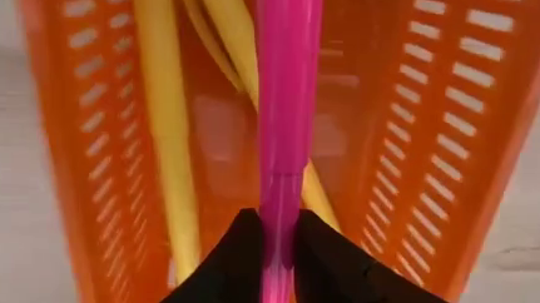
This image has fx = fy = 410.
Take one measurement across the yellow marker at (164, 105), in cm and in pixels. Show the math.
Real size ≈ 1.2 cm
Edge pixels: (148, 108), (184, 103)
Size in pixels = √((184 − 148)² + (108 − 103)²) = 36 px
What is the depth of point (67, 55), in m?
0.096
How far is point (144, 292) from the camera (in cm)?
15.9
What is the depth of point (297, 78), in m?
0.077
